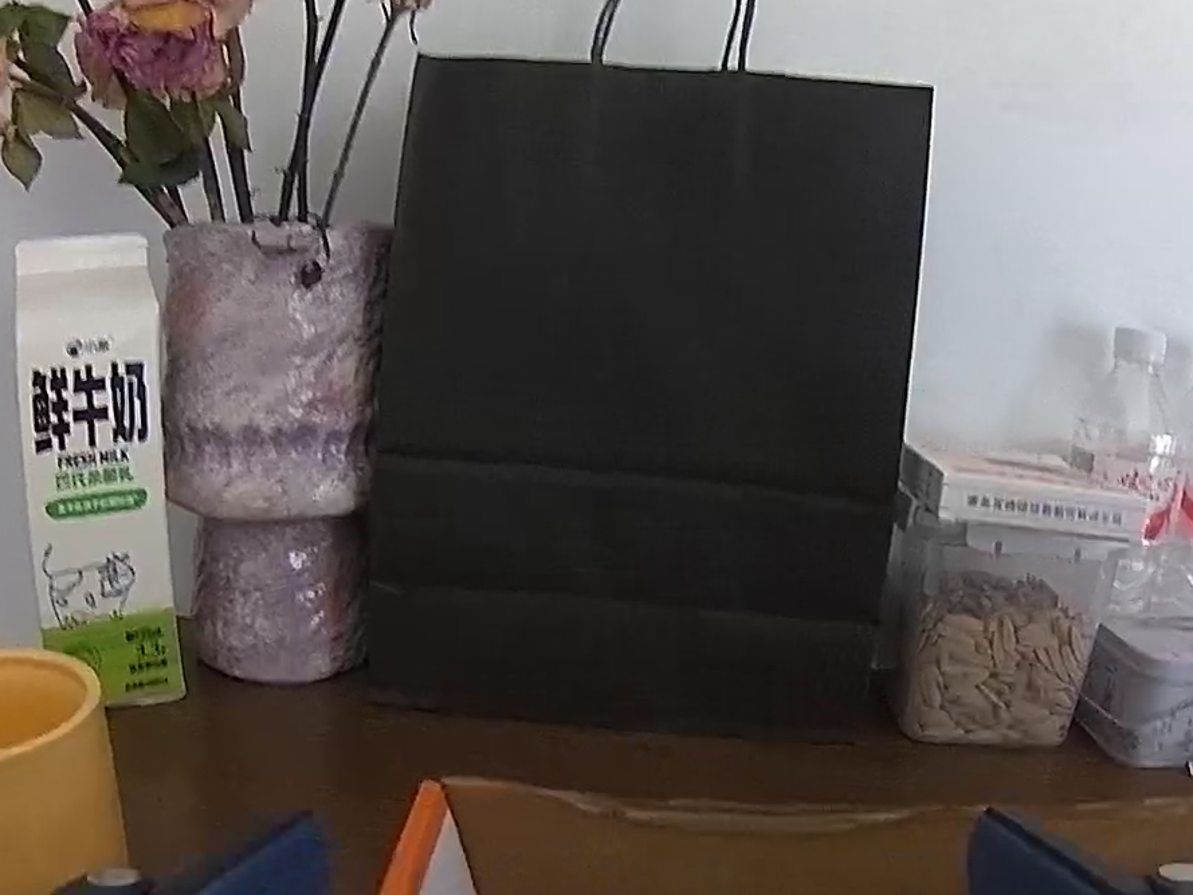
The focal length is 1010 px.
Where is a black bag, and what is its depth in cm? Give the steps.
Position in the image: (656, 372)
Edge pixels: (388, 290), (910, 339)
Apparent span = sqrt((910 - 388)**2 + (339 - 290)**2) = 524 px
True span ~ 24.9 cm
Distance = focal length * true span / apparent span = 1010 * 24.9 / 524 = 48.0 cm
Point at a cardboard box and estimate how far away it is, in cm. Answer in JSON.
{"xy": [737, 855], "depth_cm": 29.9}
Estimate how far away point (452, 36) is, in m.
0.516
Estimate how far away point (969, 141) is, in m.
0.532
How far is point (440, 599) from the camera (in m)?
0.494
